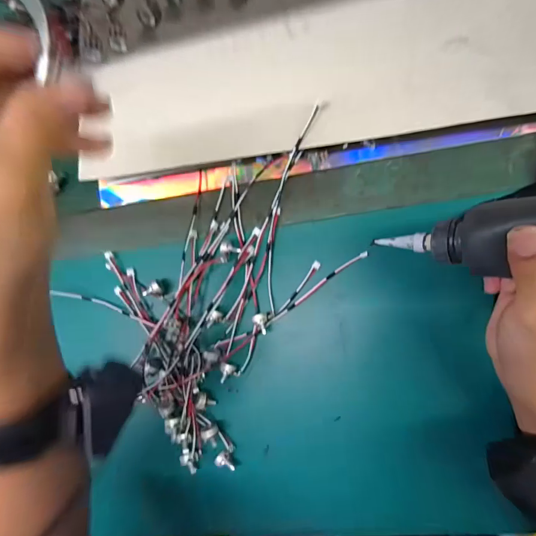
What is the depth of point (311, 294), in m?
0.328
